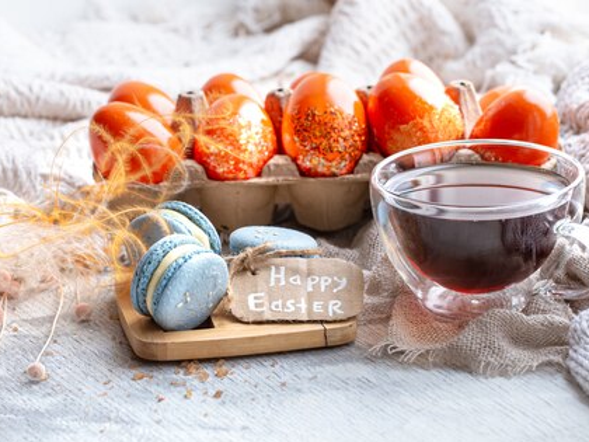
How long is the cardboard tag please? Measure in millimeters. Just the number.
65
Which is further off, the glass cup or the speckled orange egg at pixel (324, 126)?
speckled orange egg
gripper aperture needed for the blue macaron at pixel (178, 282)? Measure in millimeters. Just the number.
44
Set the gripper width for the speckled orange egg at pixel (324, 126): how wide is it? Measure in millimeters. Just the number.
46
In this image, which is closer: the blue macaron at pixel (178, 282) or the cardboard egg carton at pixel (269, 183)?
blue macaron
From the cardboard tag at pixel (298, 291), how far is the speckled orange egg at pixel (324, 126)? Measure in millimeters. Just the number.
114
